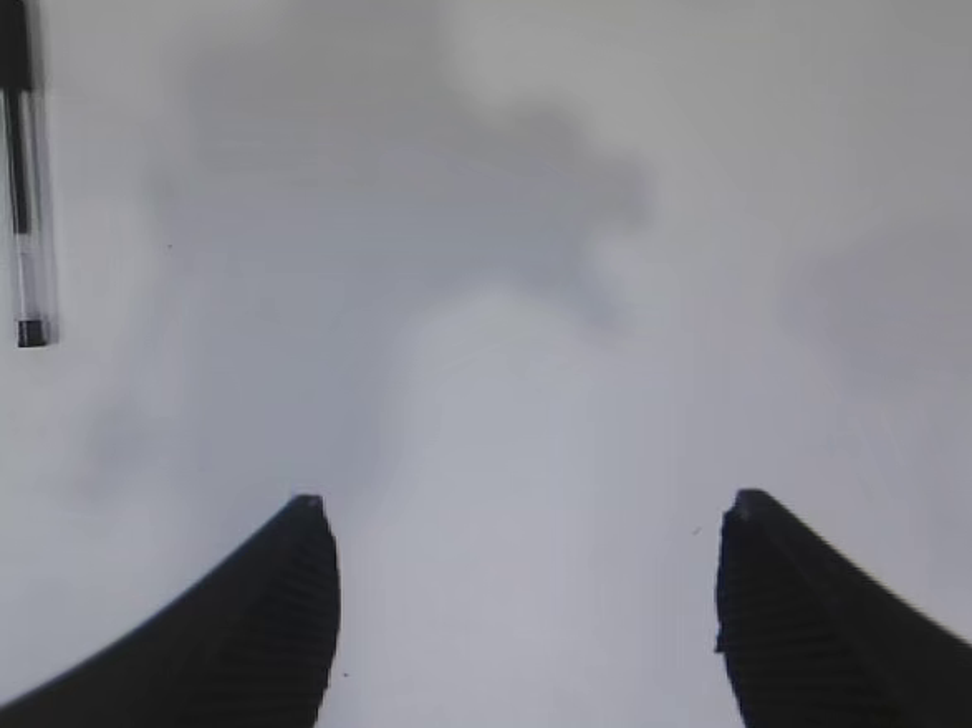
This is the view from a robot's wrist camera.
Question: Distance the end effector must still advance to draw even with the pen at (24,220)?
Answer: Around 165 millimeters to go.

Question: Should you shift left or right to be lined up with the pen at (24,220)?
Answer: Pretty sure it's left.

